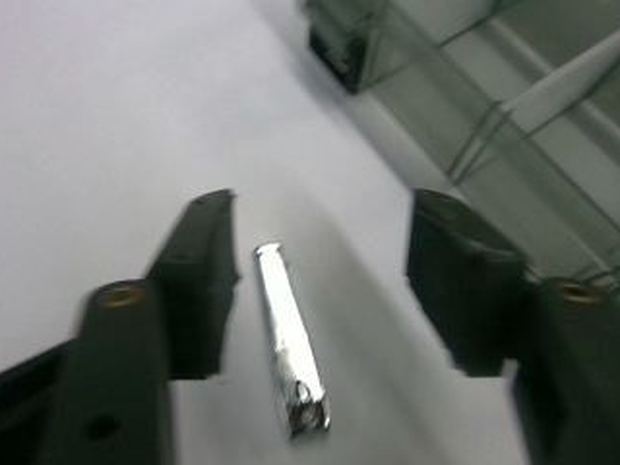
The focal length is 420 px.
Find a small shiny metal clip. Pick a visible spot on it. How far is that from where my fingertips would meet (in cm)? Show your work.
Where the fingertips would meet: pixel (325, 256), depth ~ 11.2 cm
Small shiny metal clip: pixel (303, 396), depth ~ 12.0 cm
Ahead = object depth - fingertip depth = 12.0 - 11.2 = 0.8 cm
Right of the fingertips ~ -0.6 cm
Down from the fingertips ~ 4.0 cm
Distance = sqrt(ahead**2 + right**2 + down**2) = sqrt(0.8**2 + (-0.6)**2 + 4.0**2) = 4.1 cm
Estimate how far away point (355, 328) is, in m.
0.128
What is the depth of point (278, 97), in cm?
15.7
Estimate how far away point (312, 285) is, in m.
0.133
